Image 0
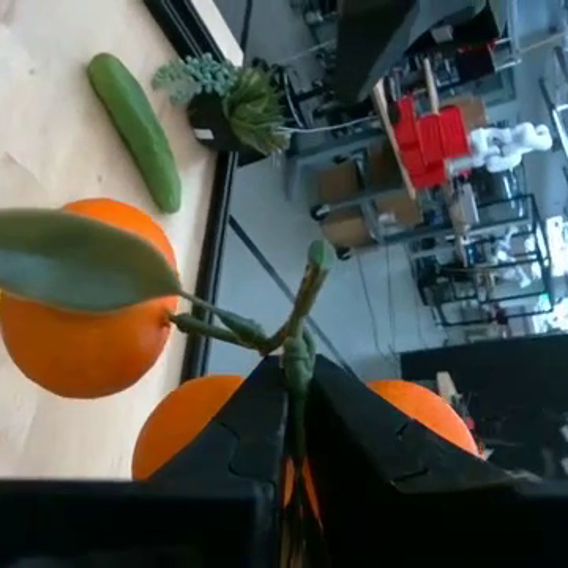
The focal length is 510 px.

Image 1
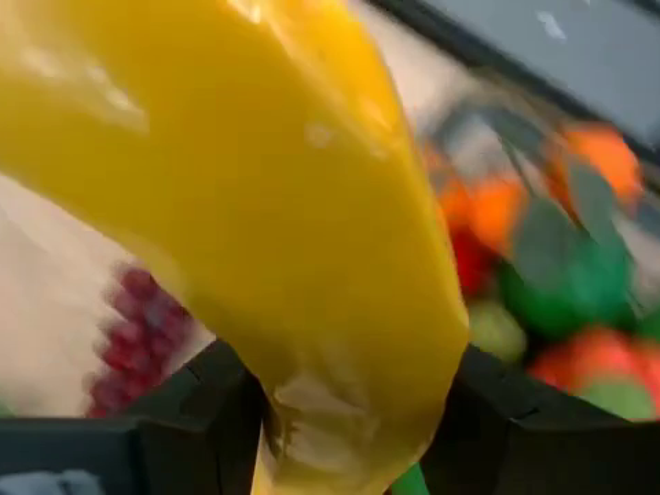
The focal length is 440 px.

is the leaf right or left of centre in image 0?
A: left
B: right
A
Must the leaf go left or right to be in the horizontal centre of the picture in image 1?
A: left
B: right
A
